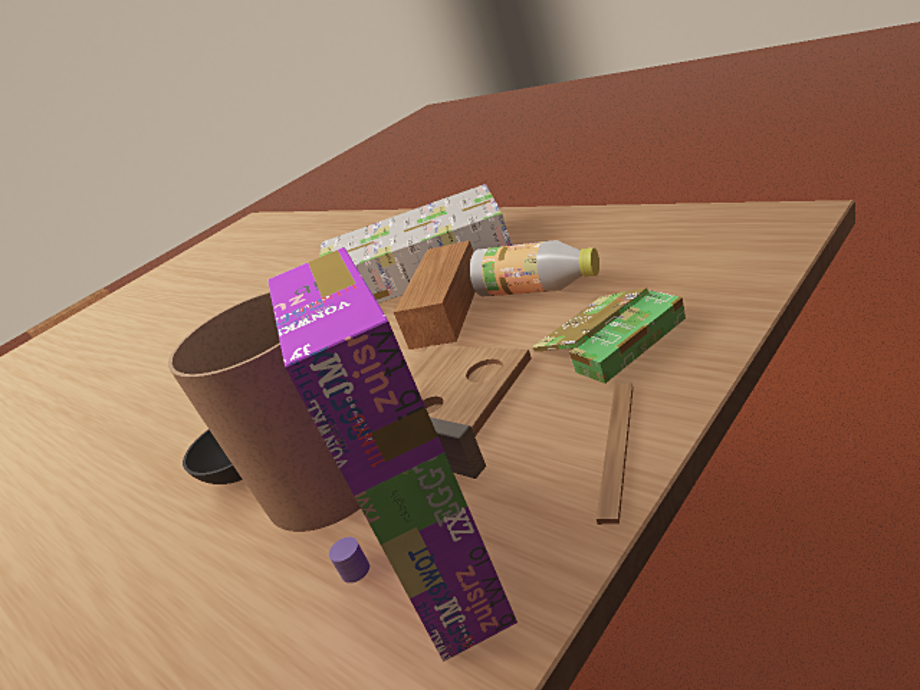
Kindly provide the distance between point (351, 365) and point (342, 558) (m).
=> 0.218
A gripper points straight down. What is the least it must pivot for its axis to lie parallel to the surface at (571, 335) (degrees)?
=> 71
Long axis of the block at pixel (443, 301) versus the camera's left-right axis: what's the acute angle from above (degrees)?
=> 78
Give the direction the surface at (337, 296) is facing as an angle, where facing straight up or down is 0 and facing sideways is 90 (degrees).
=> 0
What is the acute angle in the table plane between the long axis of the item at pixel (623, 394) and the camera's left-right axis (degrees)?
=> 74
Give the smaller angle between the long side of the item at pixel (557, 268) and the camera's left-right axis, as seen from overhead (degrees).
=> 24
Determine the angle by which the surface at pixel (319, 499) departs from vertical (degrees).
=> 1
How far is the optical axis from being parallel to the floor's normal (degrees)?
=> 61
